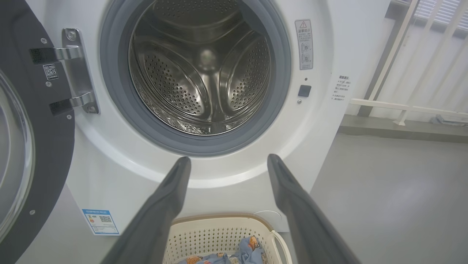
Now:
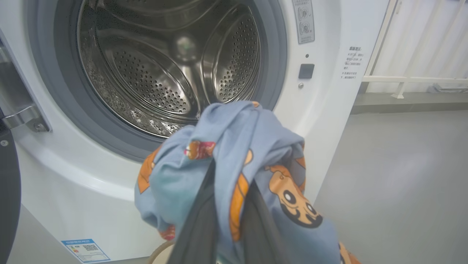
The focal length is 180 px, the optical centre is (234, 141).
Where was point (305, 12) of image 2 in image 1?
[307, 47]
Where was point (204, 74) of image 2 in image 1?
[220, 83]
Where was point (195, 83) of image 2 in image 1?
[211, 90]
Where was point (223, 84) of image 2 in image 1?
[235, 93]
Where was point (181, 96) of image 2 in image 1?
[197, 100]
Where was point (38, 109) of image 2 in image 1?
[94, 95]
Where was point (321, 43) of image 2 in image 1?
[318, 71]
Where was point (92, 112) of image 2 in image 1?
[133, 103]
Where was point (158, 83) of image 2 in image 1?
[179, 86]
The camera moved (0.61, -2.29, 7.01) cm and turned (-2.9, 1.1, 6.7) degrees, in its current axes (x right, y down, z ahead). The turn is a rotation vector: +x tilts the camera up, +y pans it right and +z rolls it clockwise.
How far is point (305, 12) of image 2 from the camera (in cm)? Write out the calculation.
In image 1: (307, 47)
Lens distortion: small
With the camera's turn undone = (307, 47) rotated by (2.9, -1.1, -6.7) degrees = (293, 28)
Shift in y = 28 - 12 = 16 px
Pixels from centre = 28 - 141 = -113 px
Depth = (focal length * move down - pixels from centre * move ahead) / shift = (180 * (-2.29) - (-113) * 7.01) / 16 = (-412.2 - (-792.13)) / 16 = 379.93 / 16 = 23.7 cm
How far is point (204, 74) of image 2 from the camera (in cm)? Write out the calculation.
In image 1: (220, 83)
Lens distortion: small
With the camera's turn undone = (220, 83) rotated by (2.9, -1.1, -6.7) degrees = (209, 75)
Shift in x = 209 - 204 = 5 px, too small to triangulate
Depth by eye ≈ 57.5 cm
